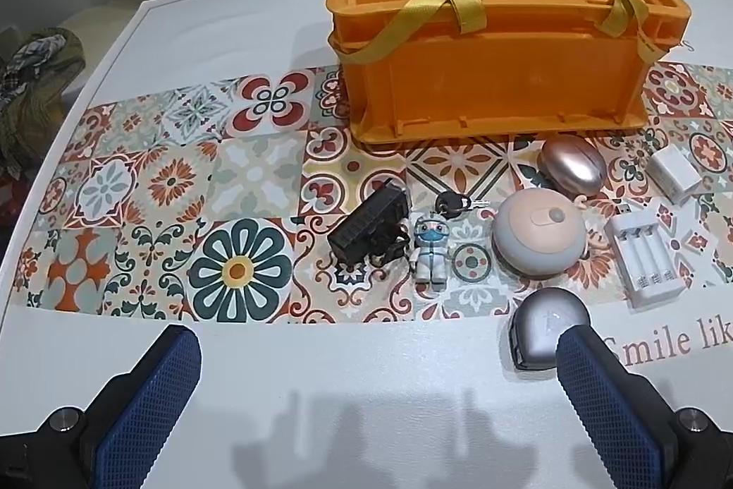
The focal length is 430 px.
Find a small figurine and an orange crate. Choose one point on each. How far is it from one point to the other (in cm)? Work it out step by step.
Small figurine: pixel (428, 231), depth ≈ 31.1 cm
Orange crate: pixel (542, 68), depth ≈ 32.1 cm
Offset in the image plane ≈ 16.1 cm
Depth offset = 32.1 - 31.1 = 1.0 cm
Straight-line distance = sqrt(offset in the image plane^2 + depth offset^2) = sqrt(16.1^2 + 1.0^2) = 16.1 cm
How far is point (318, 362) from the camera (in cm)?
29.0
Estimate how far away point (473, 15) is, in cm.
26.7
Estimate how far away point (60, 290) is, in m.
0.337
